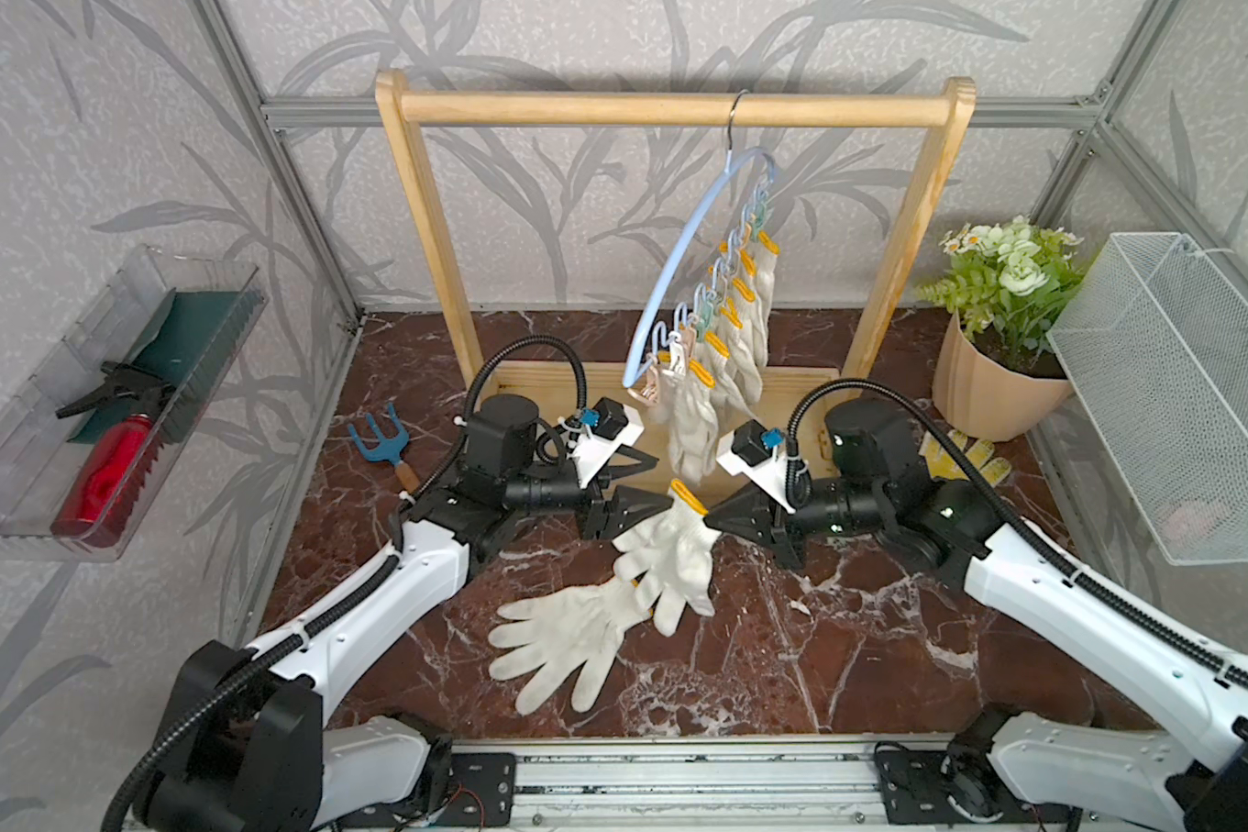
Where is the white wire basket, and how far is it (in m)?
(1214, 432), 0.648 m
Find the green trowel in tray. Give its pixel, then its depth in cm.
(188, 318), 78.6 cm
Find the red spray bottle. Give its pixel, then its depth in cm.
(104, 497), 57.4 cm
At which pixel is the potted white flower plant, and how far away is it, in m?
(997, 374), 0.909 m
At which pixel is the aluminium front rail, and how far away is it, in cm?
(668, 792), 76.4 cm
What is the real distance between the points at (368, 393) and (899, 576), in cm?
86.1
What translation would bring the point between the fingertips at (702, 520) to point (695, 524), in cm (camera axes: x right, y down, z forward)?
-0.7, 0.6, 0.9
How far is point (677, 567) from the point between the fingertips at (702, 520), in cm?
7.5
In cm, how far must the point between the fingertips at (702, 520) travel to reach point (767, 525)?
7.9
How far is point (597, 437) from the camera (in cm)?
66.6
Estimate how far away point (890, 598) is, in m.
0.90
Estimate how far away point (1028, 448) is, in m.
1.05
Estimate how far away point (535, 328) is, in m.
1.21
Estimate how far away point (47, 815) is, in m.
0.65
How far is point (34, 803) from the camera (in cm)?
63.5
